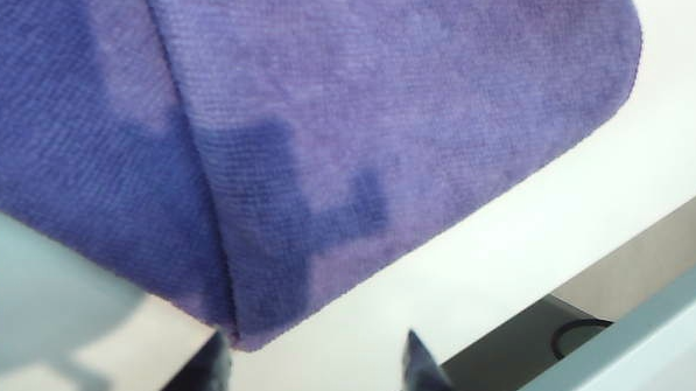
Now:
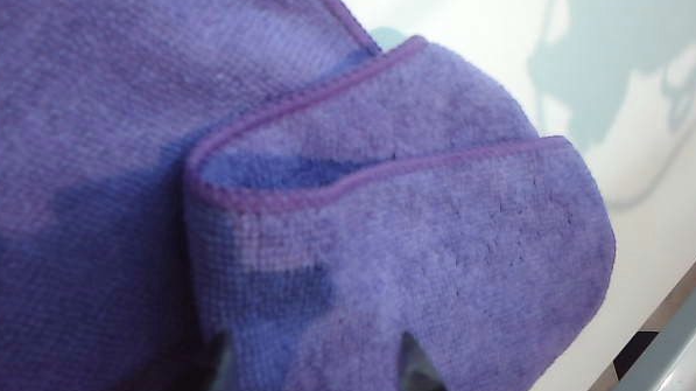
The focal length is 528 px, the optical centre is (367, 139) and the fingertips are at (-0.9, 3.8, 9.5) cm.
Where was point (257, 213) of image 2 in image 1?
out of view
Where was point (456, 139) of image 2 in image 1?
out of view
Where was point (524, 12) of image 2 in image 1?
out of view
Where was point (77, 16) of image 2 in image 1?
out of view
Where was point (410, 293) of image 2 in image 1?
[388, 48]
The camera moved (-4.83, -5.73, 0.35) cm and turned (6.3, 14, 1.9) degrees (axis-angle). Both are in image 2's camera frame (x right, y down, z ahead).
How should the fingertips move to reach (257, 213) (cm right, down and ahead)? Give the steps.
Same point in image 1: out of view, so can't triangulate
Estimated depth ≈ 10.5 cm
Right of the camera = (x − centre x) × depth / focal length = (257 − 367) × 10.5 / 528 = -2.2 cm
Down from the camera = (y − centre y) × depth / focal length = (213 − 139) × 10.5 / 528 = 1.5 cm
From the fingertips = (right, down, depth) − fingertips = (-2.2, 1.5, 10.5) − (-0.9, 3.8, 9.5) = (-1.3, -2.3, 1.0) cm
Between the fingers? no
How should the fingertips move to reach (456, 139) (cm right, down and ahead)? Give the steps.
Same point in image 1: out of view, so can't triangulate
Estimated depth ≈ 16.2 cm
Right of the camera = (x − centre x) × depth / focal length = (456 − 367) × 16.2 / 528 = 2.7 cm
Down from the camera = (y − centre y) × depth / focal length = (139 − 139) × 16.2 / 528 = 0.0 cm
From the fingertips = (right, down, depth) − fingertips = (2.7, 0.0, 16.2) − (-0.9, 3.8, 9.5) = (3.6, -3.8, 6.7) cm
Between the fingers? no
